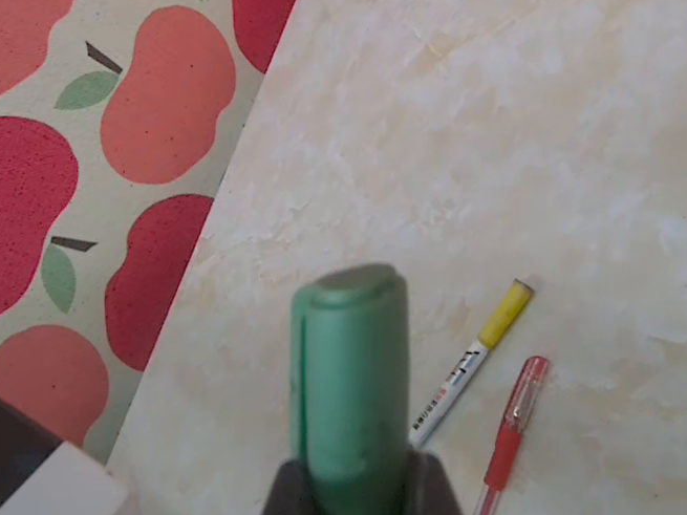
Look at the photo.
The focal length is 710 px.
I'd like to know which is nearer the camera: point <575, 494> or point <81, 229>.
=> point <575, 494>
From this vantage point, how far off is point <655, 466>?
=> 34.9 centimetres
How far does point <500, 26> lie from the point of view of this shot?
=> 50.0 centimetres
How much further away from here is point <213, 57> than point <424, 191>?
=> 26.6 centimetres
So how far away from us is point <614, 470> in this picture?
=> 36.3 centimetres
